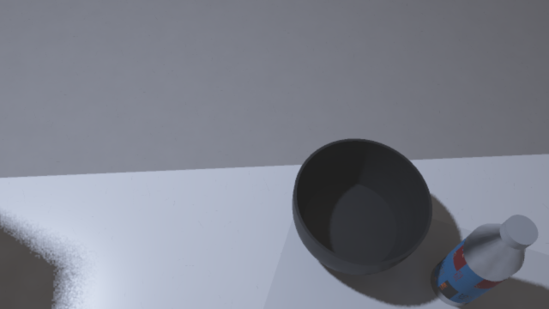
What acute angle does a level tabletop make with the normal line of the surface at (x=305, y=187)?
17 degrees

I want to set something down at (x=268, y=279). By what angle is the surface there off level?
1 degree

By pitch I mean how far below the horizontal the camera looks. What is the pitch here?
59 degrees

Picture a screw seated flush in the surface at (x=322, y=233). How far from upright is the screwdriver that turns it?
0 degrees

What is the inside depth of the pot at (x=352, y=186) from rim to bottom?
77 mm

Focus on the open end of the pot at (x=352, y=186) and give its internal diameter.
152 mm

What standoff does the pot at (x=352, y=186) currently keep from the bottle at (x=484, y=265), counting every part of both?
35 mm

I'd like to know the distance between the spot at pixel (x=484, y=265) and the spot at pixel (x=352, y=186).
207 mm

